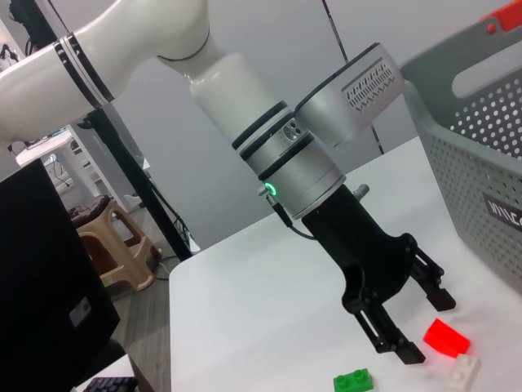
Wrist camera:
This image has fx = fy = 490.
Prompt: Across, is the bright red block at (446, 338) bigger than 45 mm? Return JSON.
Response: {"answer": false}

